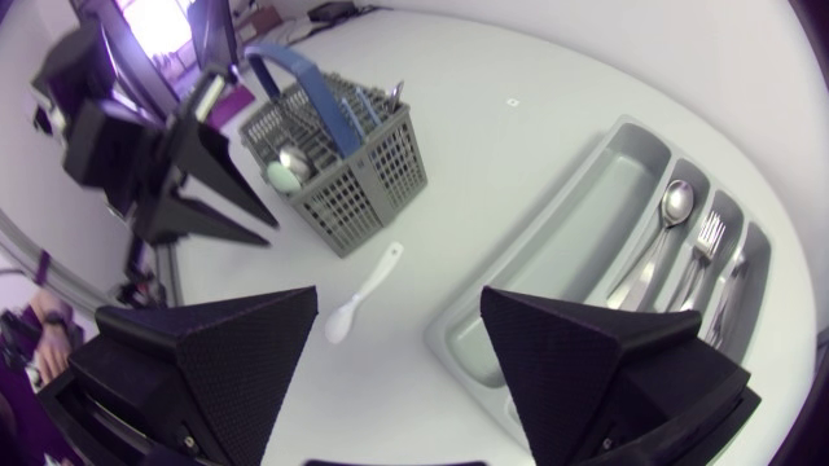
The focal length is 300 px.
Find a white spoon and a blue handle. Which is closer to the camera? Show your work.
White spoon: at (364, 291), depth ≈ 30.8 cm
Blue handle: at (312, 96), depth ≈ 20.1 cm
Comparison: 20.1 < 30.8
Closer to the camera: blue handle
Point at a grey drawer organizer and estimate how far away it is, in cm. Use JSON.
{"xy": [549, 259], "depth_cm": 27.0}
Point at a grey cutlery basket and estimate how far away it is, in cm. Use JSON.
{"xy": [377, 170], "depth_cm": 28.6}
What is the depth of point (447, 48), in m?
0.57
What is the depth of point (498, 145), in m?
0.37
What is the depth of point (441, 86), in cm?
48.7
